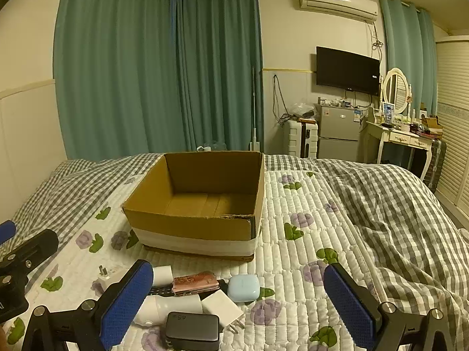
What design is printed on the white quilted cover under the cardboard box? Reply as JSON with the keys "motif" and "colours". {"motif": "flowers and leaves", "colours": ["purple", "green"]}
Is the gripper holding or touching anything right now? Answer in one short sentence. No, the gripper's fingers are open and don't appear to be holding anything.
How far does the camera sit from the empty cardboard box at pixel <193, 225>? 29.2 centimetres from the camera.
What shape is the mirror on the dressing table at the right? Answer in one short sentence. The mirror is oval.
Depth reading at the grey checked duvet at pixel <405, 232>? Around 25.2 centimetres.
So how far away from us is the pale blue case at pixel <243, 287> in this picture? 28.9 centimetres or so.
